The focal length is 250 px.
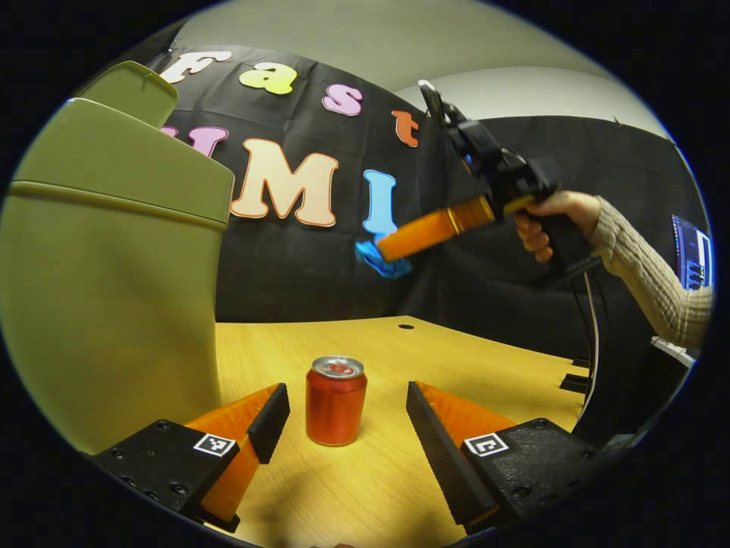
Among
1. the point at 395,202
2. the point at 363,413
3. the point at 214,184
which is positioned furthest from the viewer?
the point at 395,202

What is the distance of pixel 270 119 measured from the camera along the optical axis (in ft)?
1.990

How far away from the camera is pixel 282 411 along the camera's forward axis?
0.120m

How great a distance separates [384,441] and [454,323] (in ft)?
2.716

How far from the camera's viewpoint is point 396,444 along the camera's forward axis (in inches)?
9.07

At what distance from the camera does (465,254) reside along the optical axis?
96.0 cm

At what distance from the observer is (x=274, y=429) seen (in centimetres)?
10.1

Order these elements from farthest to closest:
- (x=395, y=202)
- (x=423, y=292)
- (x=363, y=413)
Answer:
1. (x=423, y=292)
2. (x=395, y=202)
3. (x=363, y=413)

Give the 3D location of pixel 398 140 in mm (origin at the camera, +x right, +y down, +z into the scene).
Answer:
(166, -698, 962)

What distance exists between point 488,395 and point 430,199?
969mm

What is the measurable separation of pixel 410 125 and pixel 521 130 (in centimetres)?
60.1

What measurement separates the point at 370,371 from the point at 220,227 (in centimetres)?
41.9

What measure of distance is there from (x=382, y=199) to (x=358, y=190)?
0.371 feet

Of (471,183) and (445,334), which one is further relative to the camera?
(471,183)

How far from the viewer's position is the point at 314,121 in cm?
70.9

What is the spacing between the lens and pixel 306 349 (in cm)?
53.0

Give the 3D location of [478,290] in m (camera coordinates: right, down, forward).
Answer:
(0.467, 0.073, 0.920)

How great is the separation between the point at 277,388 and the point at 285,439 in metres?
0.171

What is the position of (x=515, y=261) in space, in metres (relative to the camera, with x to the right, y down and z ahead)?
(0.597, -0.059, 0.829)

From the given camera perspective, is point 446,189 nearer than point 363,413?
No

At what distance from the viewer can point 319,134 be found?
2.389ft

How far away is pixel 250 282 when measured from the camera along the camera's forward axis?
2.107 feet

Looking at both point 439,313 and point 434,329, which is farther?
point 439,313
